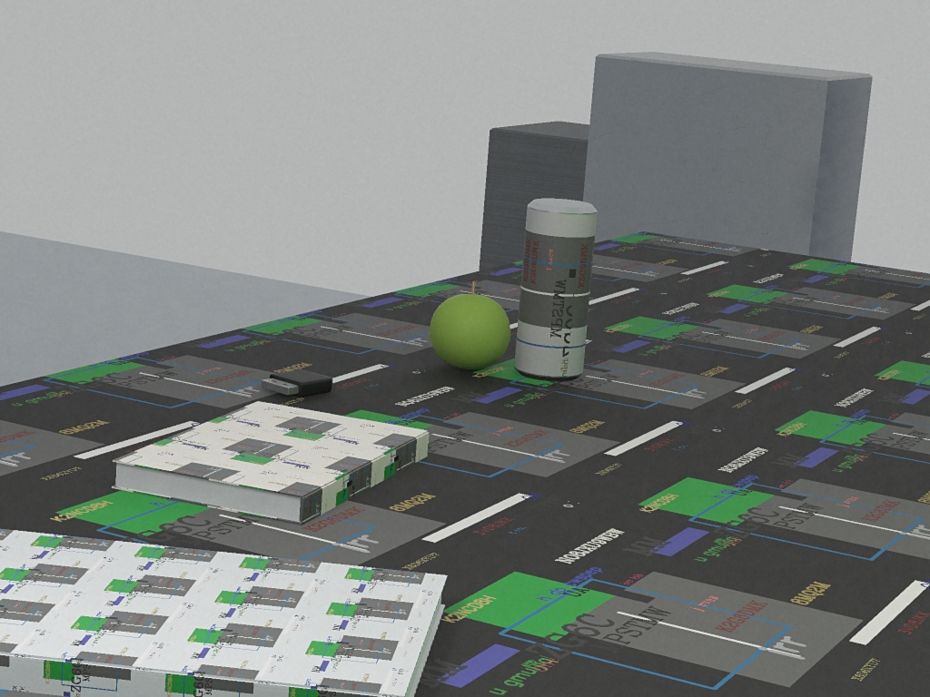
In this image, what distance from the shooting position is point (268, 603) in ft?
2.978

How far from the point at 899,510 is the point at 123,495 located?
47.2cm

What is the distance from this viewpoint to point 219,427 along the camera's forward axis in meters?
1.212

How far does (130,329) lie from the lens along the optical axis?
5.606 meters

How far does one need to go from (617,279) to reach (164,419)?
774mm

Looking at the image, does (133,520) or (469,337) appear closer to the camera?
(133,520)

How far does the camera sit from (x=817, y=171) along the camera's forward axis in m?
2.548

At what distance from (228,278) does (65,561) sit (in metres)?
5.623

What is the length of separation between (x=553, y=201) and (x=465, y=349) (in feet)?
0.433

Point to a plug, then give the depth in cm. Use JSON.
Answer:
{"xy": [298, 383], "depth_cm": 137.5}

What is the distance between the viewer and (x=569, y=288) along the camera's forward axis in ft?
4.822

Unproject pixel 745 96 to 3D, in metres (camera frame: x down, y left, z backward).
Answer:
(-0.333, -0.370, -2.580)

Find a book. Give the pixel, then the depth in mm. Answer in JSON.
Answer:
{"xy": [272, 461], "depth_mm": 1146}

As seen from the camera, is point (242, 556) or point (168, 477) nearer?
point (242, 556)

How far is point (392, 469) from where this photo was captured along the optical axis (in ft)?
3.925

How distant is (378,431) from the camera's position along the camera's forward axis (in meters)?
1.233

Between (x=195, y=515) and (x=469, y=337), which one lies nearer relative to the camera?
(x=195, y=515)

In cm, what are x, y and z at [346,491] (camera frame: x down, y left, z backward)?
(8.3, 6.9, -113.5)

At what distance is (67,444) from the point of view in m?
1.212
